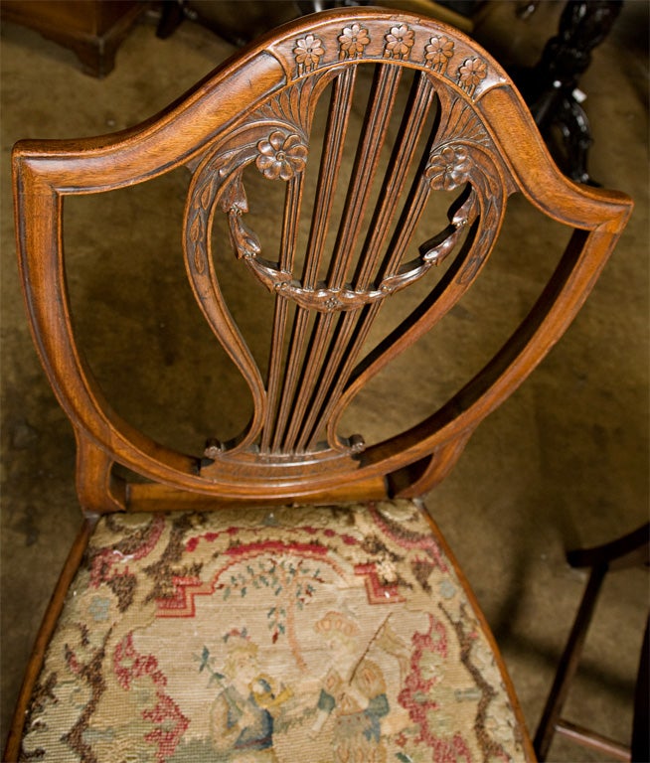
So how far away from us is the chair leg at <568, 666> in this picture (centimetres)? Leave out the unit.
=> 158.4
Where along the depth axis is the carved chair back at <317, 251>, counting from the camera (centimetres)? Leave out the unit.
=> 100.2
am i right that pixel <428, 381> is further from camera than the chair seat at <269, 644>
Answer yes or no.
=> yes
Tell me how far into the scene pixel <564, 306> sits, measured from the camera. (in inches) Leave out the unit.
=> 42.9
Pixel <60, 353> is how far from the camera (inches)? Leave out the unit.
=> 40.8
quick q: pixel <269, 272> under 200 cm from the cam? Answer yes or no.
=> yes
